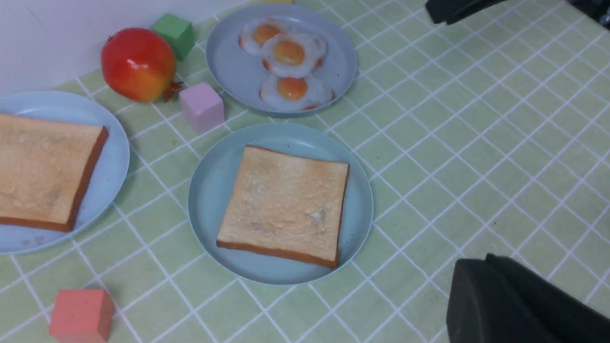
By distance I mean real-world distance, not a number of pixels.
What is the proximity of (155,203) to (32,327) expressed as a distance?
151mm

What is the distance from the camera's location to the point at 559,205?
540 millimetres

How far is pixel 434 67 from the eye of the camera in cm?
65.9

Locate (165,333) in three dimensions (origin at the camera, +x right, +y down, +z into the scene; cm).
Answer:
(-12.1, 14.1, 39.5)

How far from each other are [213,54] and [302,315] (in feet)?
1.171

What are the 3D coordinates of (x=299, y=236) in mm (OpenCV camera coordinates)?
(-5, 63, 441)

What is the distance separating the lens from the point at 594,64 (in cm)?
70.7

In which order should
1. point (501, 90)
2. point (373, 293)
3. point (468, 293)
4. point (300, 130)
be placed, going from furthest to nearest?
1. point (501, 90)
2. point (300, 130)
3. point (373, 293)
4. point (468, 293)

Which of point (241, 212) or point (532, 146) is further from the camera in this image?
point (532, 146)

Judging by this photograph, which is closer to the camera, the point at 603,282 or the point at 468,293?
the point at 468,293

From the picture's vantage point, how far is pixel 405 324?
42.9 cm

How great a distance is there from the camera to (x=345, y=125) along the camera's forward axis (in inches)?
22.50

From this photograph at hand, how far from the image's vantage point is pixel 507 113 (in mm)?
621

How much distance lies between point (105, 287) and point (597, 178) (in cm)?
57.7

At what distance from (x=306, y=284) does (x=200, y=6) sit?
0.389 metres

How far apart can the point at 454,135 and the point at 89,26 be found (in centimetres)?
45.4

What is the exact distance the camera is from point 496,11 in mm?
755

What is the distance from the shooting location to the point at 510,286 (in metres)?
0.099

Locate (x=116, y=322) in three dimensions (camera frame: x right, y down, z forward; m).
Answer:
(-0.164, 0.131, 0.396)

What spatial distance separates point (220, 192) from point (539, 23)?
1.975ft

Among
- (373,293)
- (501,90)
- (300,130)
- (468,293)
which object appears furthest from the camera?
(501,90)

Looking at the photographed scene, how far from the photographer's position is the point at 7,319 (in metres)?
0.385
